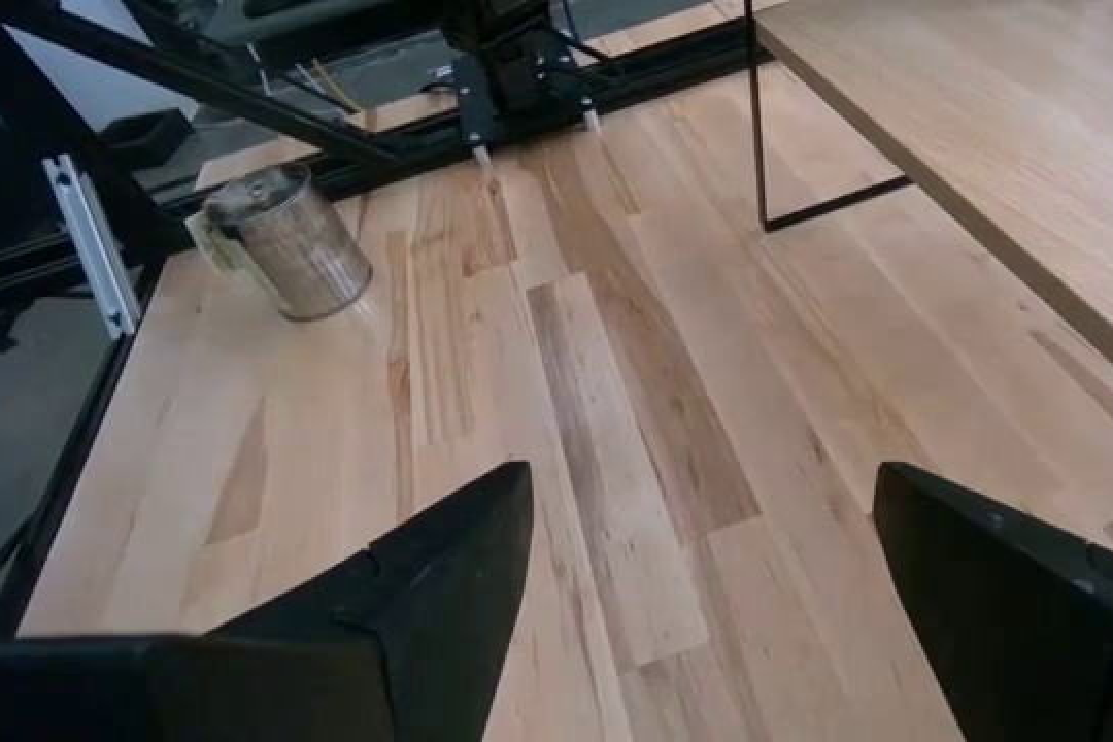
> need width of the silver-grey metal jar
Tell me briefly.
Approximately 0.068 m.
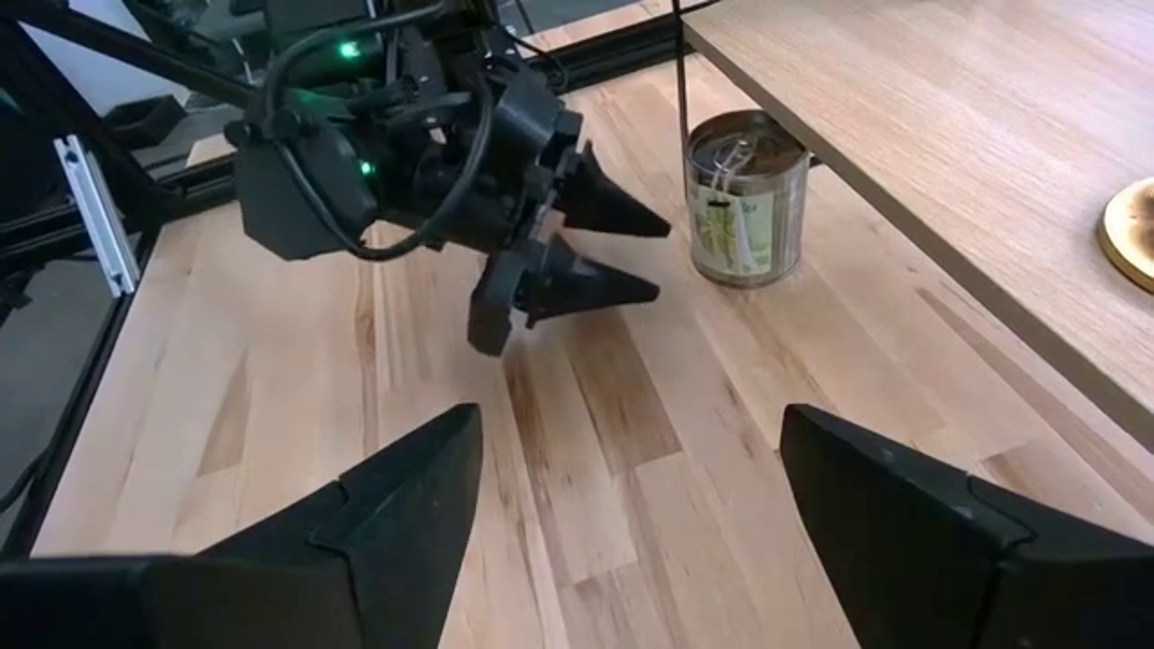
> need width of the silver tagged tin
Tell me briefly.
Approximately 0.071 m.
